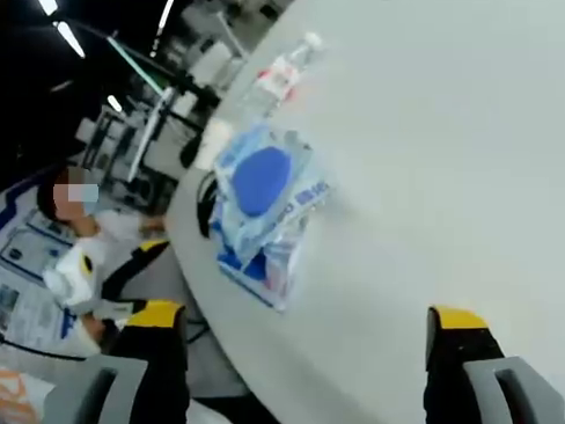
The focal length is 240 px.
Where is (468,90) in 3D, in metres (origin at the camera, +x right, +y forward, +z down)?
(0.151, 0.139, -0.098)

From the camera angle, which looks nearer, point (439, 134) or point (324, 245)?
point (439, 134)

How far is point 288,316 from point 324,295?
0.043 meters

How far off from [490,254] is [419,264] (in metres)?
0.049

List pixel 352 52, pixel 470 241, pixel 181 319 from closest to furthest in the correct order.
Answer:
1. pixel 181 319
2. pixel 470 241
3. pixel 352 52

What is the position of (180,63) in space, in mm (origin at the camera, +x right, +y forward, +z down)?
(-1740, 3234, -2402)

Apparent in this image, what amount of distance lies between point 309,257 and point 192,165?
18.49 inches

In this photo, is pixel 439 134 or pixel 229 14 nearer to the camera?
pixel 439 134

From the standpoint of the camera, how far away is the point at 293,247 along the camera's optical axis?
0.693 feet

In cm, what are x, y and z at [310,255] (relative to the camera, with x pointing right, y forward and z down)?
(2.5, 21.3, 3.8)

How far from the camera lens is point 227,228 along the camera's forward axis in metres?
0.249

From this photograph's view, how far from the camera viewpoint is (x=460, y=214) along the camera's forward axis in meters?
0.129

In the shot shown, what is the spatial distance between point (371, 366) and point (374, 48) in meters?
0.333

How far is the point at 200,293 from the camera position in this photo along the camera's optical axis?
1.109 feet

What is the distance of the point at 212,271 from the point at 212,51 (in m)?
1.987

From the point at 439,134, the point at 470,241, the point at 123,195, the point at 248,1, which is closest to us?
the point at 470,241

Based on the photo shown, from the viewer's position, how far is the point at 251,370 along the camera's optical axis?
0.216 meters

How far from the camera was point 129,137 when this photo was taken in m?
3.455

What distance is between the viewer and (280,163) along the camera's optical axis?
0.823ft

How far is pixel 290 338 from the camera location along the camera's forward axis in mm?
197

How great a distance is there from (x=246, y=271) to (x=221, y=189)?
112mm

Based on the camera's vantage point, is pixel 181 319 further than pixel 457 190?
No

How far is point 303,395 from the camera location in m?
0.165
